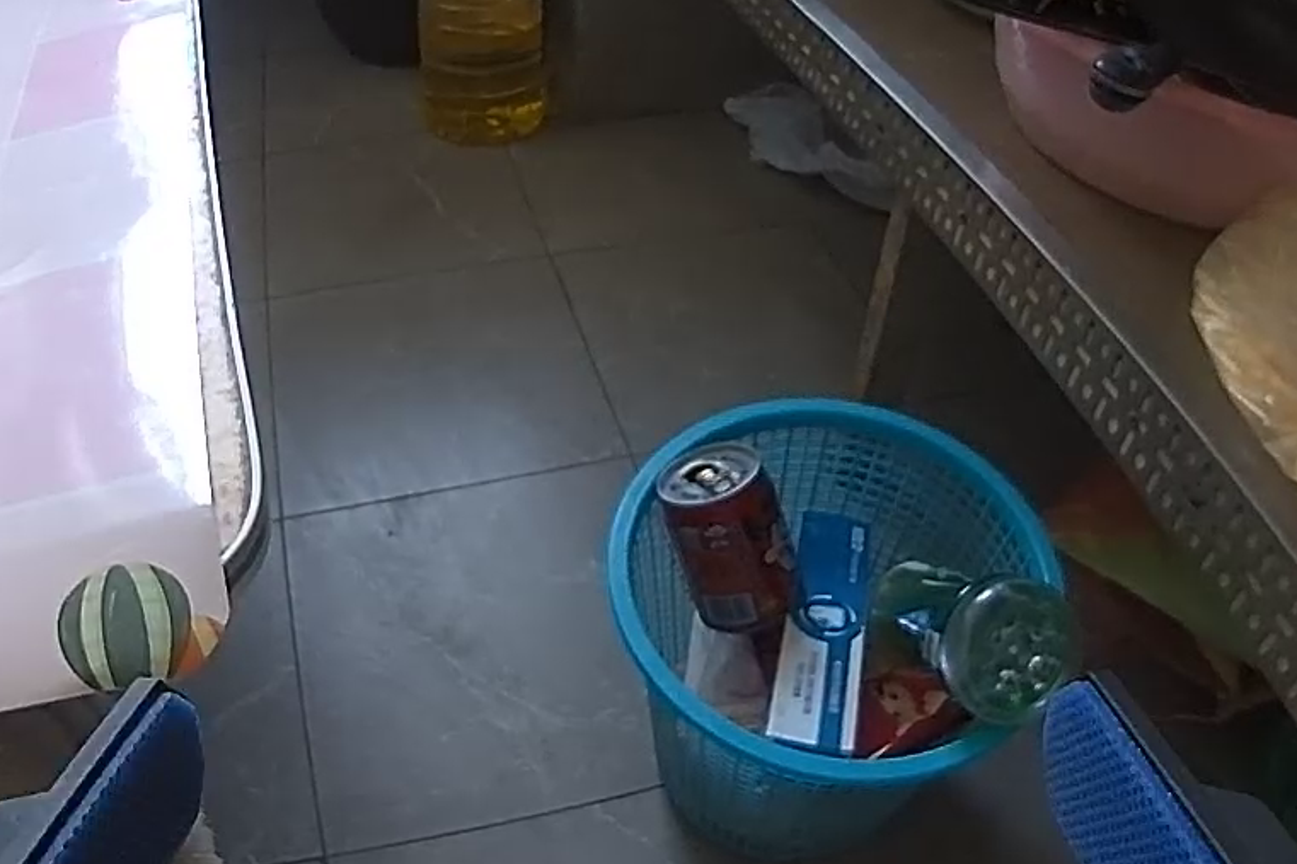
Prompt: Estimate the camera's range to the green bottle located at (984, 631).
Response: 46.3cm

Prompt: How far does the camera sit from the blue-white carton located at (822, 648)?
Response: 56.5cm

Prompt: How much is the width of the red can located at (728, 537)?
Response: 6.0cm

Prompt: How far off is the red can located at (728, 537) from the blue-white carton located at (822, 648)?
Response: 8.5cm

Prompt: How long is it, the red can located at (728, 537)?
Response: 11.3cm

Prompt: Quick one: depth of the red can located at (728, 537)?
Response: 55.4cm

